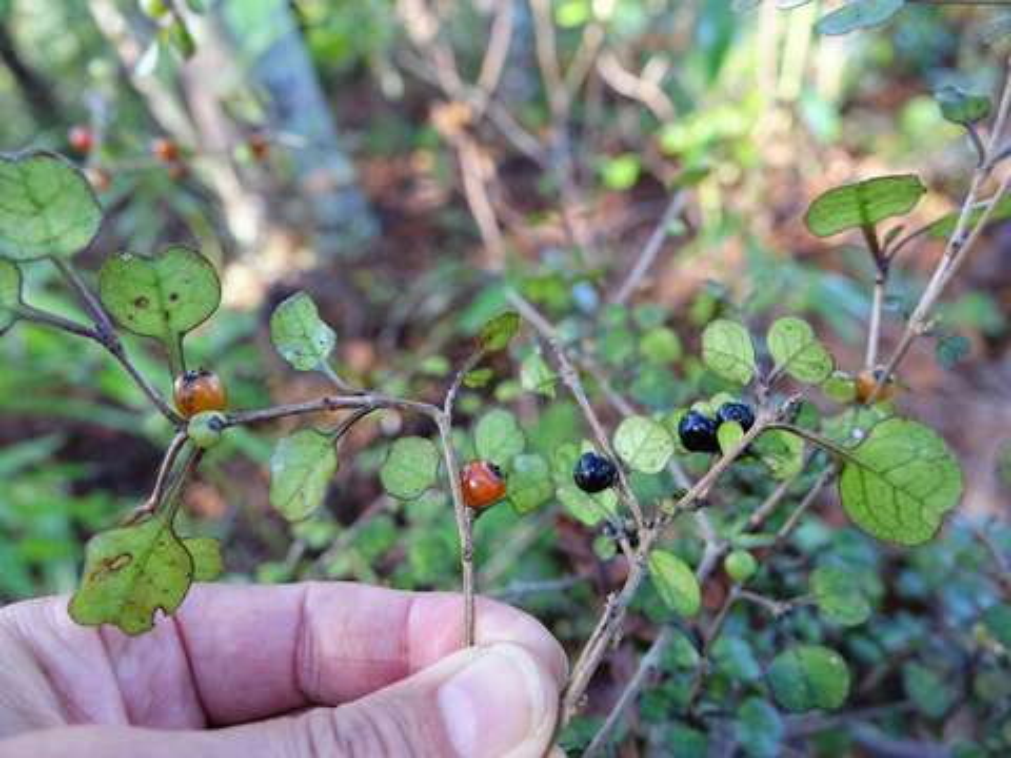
Prompt: Distance of pixel <1, 211> from camera < 300 mm? (yes/no)
Response: yes

Prompt: What depth would a depth sensor at the camera report for the green leaf near <900, 483>? No need to be exact.
Response: Close to 217 mm.

Prompt: is the pair of black berries closer than 500 mm to the camera
(yes/no)
Response: yes

Prompt: Please estimate how far the green leaf near <900, 483> lies from the pair of black berries near <706, 426>. No need to be exact.
Response: ~33 mm

Prompt: Estimate the distance between the camera and pixel <137, 542>. No need to be exact.
Response: The camera is 210 mm from pixel <137, 542>.

Prompt: How far is pixel <1, 236> from where the picture was taken? No need to be exact.
Response: Roughly 203 mm.

